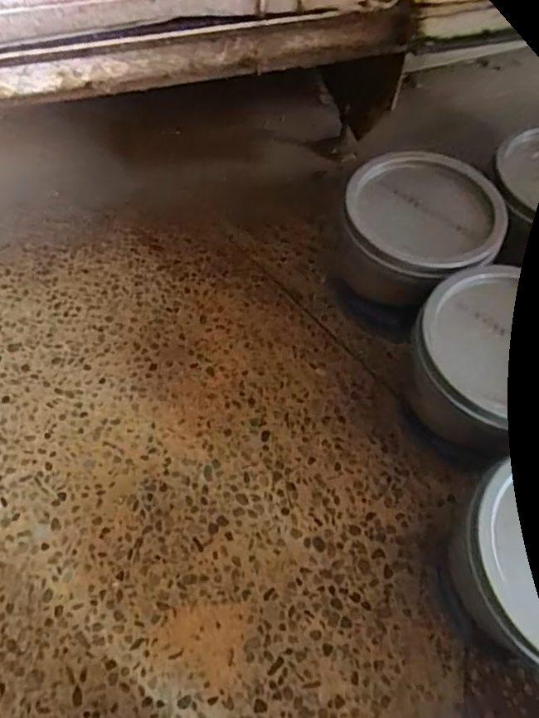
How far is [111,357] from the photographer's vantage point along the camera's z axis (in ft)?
1.538

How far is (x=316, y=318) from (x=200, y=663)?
288mm

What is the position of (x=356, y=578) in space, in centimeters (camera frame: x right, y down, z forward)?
(6.2, 15.6, 38.5)

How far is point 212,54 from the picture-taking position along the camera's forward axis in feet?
1.332

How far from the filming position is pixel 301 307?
499mm

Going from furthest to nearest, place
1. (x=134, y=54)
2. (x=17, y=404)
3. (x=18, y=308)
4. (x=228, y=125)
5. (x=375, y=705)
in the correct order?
(x=228, y=125) → (x=18, y=308) → (x=17, y=404) → (x=134, y=54) → (x=375, y=705)

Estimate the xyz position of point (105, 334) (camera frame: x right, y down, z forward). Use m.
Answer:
(-0.145, -0.022, 0.479)

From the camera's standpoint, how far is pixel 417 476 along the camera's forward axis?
424 mm

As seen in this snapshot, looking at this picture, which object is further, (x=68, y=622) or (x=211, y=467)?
(x=211, y=467)

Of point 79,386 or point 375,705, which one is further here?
point 79,386

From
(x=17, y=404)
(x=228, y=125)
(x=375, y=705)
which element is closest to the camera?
(x=375, y=705)

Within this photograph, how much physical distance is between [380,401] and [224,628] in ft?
0.688

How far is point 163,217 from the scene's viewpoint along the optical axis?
552mm

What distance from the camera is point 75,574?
1.255 feet

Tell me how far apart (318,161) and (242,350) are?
0.256m

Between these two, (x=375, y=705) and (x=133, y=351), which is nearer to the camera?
(x=375, y=705)

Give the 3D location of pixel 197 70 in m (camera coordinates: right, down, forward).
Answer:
(-0.054, -0.219, 0.412)

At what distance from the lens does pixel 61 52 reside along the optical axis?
1.259 feet

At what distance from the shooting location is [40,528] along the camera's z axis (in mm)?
397

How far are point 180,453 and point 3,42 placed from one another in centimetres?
31.9

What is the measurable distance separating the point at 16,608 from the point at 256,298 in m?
0.309

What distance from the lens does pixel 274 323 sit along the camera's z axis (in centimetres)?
48.8

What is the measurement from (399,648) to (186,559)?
157mm
